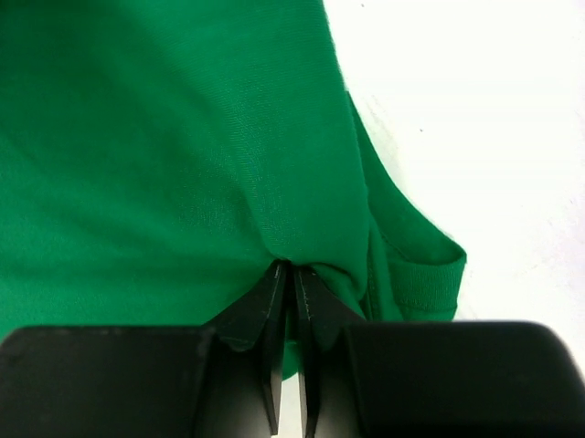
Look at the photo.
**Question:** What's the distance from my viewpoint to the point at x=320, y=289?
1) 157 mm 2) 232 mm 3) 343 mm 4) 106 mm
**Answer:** 4

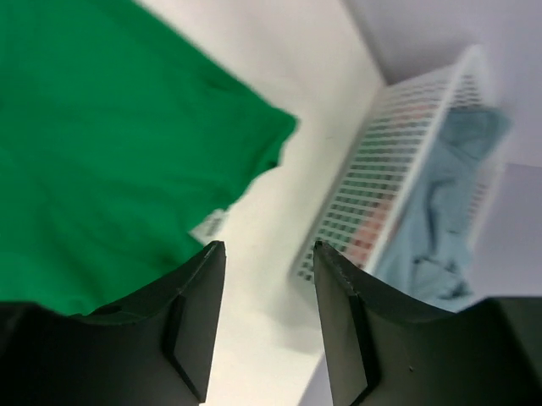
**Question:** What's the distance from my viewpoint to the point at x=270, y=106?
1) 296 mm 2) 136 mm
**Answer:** 1

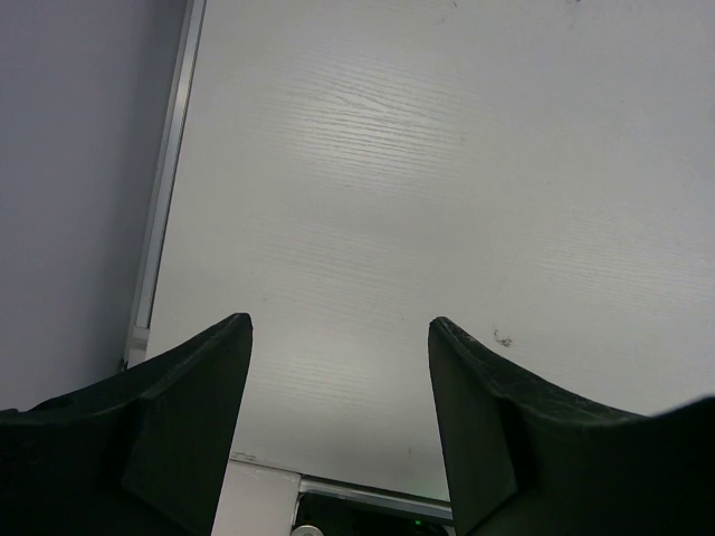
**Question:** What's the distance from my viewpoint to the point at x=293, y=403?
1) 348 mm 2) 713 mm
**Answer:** 1

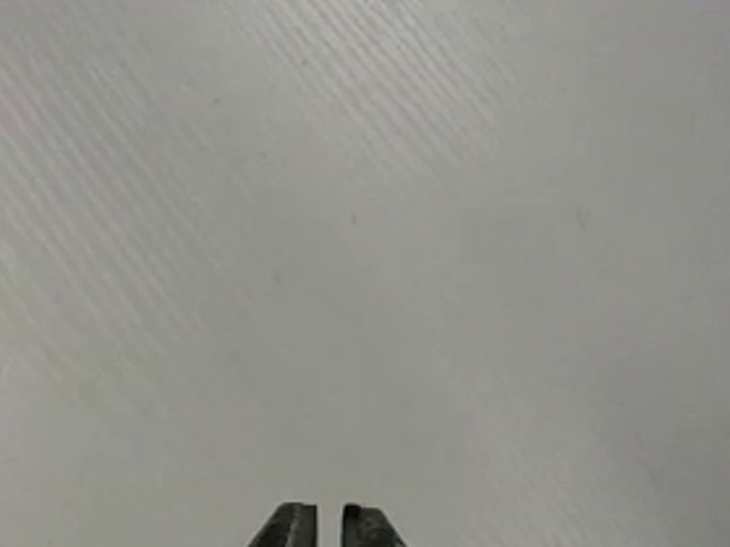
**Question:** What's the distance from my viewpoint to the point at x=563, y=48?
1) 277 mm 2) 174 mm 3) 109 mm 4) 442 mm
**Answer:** 1

